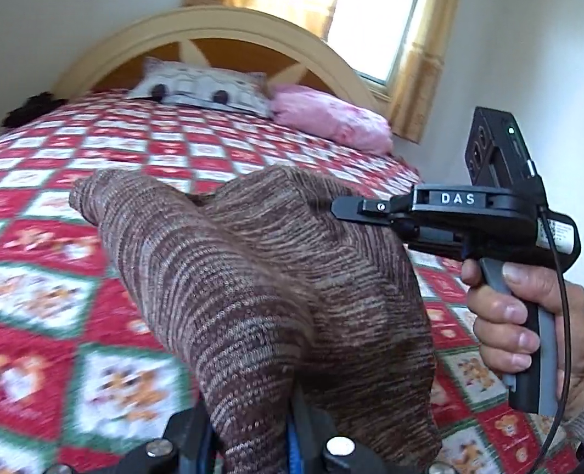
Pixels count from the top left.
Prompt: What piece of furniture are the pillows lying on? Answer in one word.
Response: Bed

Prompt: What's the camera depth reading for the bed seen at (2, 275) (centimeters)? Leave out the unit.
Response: 25

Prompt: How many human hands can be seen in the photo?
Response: There is one human hand in view.

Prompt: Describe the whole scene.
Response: A brown striped knitted cloth is held up in front of a bed covered with a red and white checked quilt. On the right, a hand grips a black device marked DAS whose tip is at the cloth. Behind them are pillows, an arched wooden headboard and a bright window with yellowish curtains.

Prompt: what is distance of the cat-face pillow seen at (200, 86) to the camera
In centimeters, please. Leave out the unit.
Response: 135

